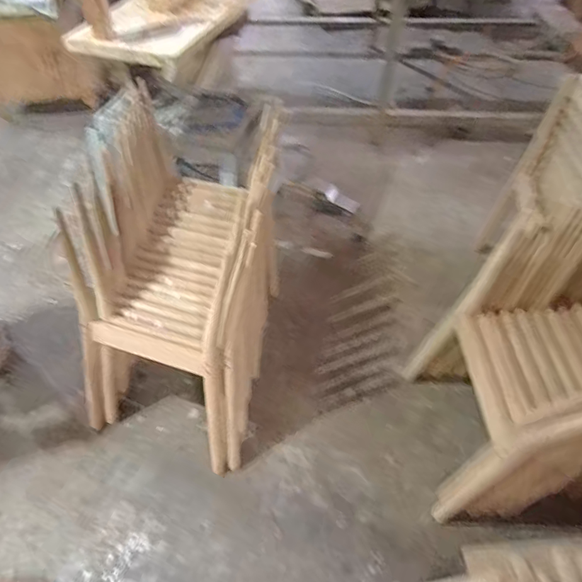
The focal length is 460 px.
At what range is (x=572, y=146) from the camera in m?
1.282

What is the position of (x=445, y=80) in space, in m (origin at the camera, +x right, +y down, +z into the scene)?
(0.842, -1.148, 2.512)

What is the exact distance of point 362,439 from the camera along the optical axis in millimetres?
1349

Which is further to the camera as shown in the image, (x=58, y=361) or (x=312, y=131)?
(x=312, y=131)

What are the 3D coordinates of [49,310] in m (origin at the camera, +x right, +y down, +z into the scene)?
(-0.885, 0.073, 1.690)

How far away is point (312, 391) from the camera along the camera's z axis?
4.822 feet

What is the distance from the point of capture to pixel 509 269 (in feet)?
3.495

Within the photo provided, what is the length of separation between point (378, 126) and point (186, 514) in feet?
5.820

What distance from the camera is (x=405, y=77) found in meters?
2.514

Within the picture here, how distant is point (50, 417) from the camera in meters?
1.431

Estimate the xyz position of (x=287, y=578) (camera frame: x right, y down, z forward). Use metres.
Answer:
(-0.009, 0.711, 1.140)

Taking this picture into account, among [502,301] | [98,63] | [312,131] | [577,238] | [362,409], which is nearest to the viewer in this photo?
[577,238]

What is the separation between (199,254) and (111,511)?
75.0 cm

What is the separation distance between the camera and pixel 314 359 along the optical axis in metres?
1.530

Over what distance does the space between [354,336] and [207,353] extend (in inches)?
25.85

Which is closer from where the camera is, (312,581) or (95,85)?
(312,581)

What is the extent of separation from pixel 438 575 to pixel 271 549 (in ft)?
1.344

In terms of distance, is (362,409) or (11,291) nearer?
(362,409)

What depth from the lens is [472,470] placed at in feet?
3.476

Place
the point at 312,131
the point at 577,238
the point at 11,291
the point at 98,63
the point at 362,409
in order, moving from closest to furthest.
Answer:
1. the point at 577,238
2. the point at 362,409
3. the point at 11,291
4. the point at 312,131
5. the point at 98,63

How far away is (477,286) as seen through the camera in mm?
1109

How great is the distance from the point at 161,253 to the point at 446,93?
1.979 meters

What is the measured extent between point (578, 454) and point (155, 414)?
1.091 m
